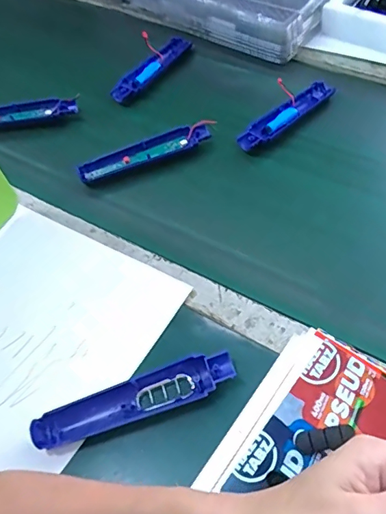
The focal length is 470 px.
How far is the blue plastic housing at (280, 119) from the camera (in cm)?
63.8
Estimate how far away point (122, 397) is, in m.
0.400
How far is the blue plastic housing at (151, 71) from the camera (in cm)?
71.5
